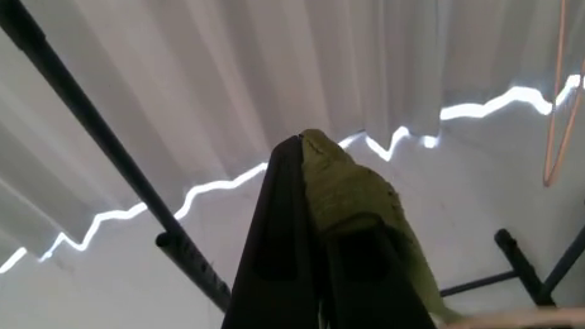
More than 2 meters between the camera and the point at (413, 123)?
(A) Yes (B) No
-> (B) No
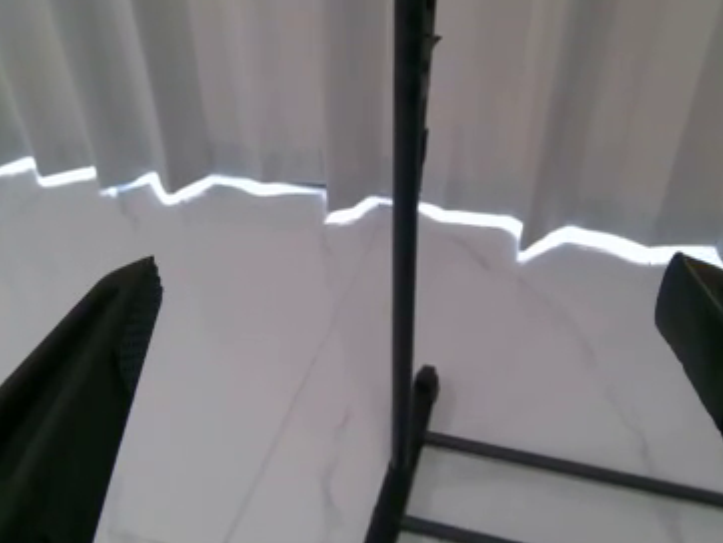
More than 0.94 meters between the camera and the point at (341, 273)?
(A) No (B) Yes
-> (B) Yes
